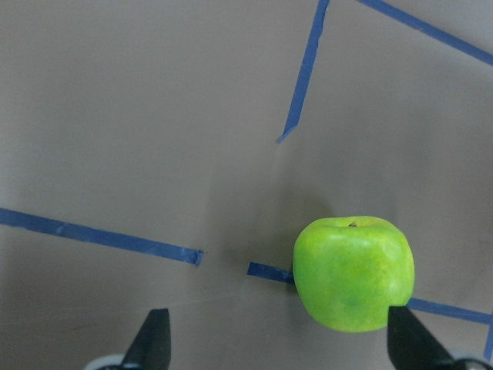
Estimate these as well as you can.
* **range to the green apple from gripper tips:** 81mm
